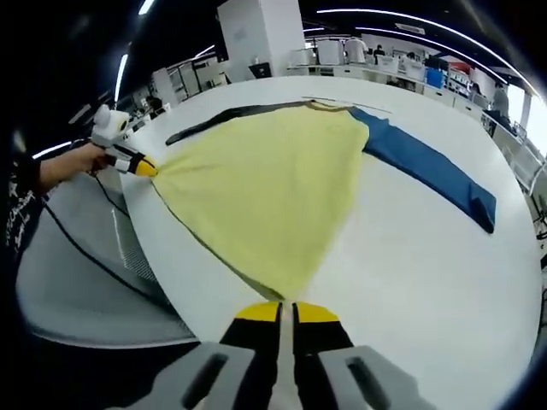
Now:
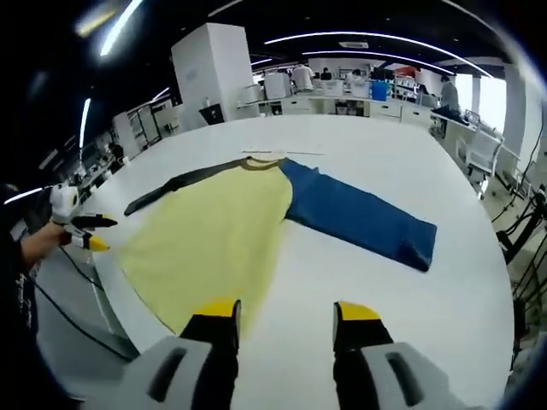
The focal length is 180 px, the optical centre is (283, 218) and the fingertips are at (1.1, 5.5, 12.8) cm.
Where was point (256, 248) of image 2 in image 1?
[332, 176]
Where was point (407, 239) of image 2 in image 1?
[475, 199]
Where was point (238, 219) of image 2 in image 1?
[308, 148]
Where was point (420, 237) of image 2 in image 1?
[485, 201]
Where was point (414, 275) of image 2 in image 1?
[483, 233]
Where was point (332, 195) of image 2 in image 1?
[406, 144]
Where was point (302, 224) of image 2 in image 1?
[381, 159]
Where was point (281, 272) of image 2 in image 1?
[365, 197]
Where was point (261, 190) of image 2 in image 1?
[333, 127]
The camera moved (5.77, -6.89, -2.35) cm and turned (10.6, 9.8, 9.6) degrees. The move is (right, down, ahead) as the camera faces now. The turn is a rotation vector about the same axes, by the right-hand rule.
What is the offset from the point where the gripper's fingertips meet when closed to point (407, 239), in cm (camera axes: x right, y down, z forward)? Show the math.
Same point in image 1: (475, 199)
Lens distortion: too large to triangulate
Depth by eye: about 21.6 cm
Right of the camera: about 18.0 cm
Down from the camera: about 3.1 cm
Offset = (right, down, depth) - fingertips = (18.0, 3.1, 21.6) - (1.1, 5.5, 12.8) = (16.9, -2.4, 8.8) cm
Between the fingers? no
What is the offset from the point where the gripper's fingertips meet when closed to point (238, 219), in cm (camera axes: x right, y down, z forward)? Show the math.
Same point in image 1: (308, 148)
Lens distortion: too large to triangulate
Depth by eye: about 30.7 cm
Right of the camera = (x - centre x) * depth / focal length = (238 - 283) * 30.7 / 180 = -7.7 cm
Down from the camera = (y - centre y) * depth / focal length = (219 - 218) * 30.7 / 180 = 0.2 cm
Offset = (right, down, depth) - fingertips = (-7.7, 0.2, 30.7) - (1.1, 5.5, 12.8) = (-8.8, -5.3, 17.9) cm
Between the fingers? no
